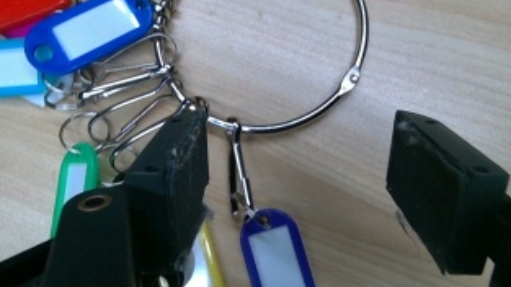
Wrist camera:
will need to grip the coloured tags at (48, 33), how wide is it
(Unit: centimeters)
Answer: 2.3 centimeters
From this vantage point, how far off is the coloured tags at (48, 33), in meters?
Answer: 0.130 meters
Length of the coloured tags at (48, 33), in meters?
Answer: 0.049 meters
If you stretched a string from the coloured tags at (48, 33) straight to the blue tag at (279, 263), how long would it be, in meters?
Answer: 0.119 meters
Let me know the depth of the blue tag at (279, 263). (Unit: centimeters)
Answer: 12.6 centimeters
